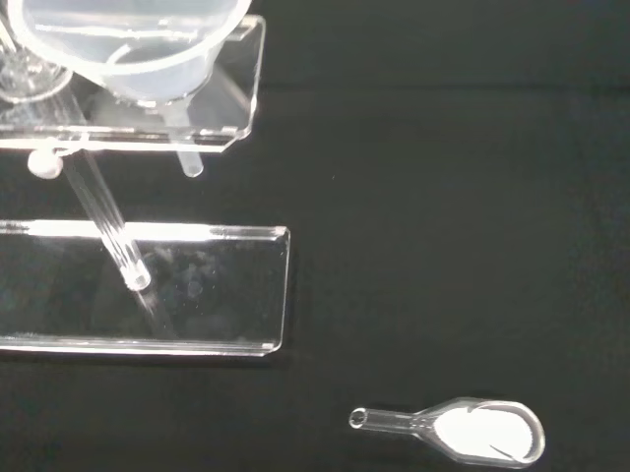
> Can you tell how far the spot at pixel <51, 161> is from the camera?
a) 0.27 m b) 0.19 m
a
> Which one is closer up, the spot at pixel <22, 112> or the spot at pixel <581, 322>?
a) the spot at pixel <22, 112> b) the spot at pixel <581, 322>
a
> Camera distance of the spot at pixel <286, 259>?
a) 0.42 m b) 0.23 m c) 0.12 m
a
